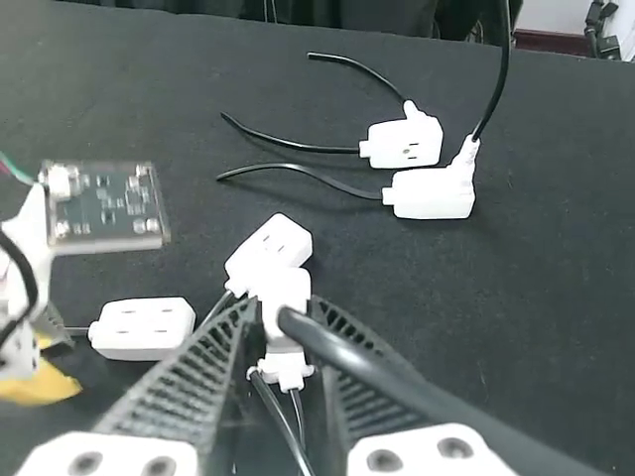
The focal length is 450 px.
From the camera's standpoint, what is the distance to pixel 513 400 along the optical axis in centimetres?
21.9

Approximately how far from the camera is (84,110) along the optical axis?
14.15 inches

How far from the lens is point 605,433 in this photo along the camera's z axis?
20.8cm

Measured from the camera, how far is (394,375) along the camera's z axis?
3.53 inches

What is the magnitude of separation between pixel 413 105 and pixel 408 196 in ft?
0.27

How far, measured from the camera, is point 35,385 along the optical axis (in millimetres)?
196

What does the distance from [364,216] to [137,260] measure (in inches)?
5.65

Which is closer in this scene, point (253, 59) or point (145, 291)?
point (145, 291)

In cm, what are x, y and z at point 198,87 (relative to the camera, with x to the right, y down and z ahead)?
(-9.1, -11.6, 36.5)

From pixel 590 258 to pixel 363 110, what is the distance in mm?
178

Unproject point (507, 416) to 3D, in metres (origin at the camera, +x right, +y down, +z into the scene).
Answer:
(0.093, 0.089, 0.216)

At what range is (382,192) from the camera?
293 millimetres

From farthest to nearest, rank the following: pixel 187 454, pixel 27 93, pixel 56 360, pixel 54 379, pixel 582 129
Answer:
pixel 27 93
pixel 582 129
pixel 56 360
pixel 54 379
pixel 187 454

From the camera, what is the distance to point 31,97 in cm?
37.4

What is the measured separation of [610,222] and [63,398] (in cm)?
31.8

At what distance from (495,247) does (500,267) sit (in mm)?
13

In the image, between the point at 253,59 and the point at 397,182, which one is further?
the point at 253,59

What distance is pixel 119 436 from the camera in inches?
2.99

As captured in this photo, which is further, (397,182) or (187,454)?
(397,182)

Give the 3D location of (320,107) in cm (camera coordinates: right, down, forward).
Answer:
(0.7, -9.4, 34.2)

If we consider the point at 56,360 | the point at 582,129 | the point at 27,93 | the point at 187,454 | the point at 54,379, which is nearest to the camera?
the point at 187,454

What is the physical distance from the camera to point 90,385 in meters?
0.24

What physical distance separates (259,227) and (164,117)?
5.22 inches
